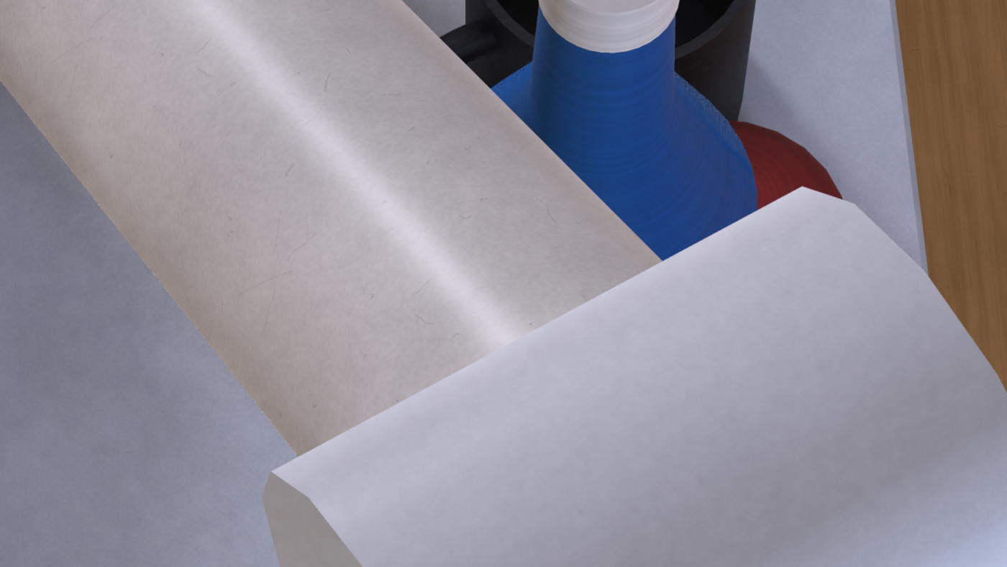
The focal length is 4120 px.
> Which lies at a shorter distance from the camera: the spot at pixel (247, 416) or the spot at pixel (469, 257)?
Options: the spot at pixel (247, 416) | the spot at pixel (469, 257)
the spot at pixel (469, 257)
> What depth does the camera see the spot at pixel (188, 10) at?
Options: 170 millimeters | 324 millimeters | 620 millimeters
620 millimeters
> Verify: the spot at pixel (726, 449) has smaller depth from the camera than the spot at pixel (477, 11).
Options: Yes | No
Yes
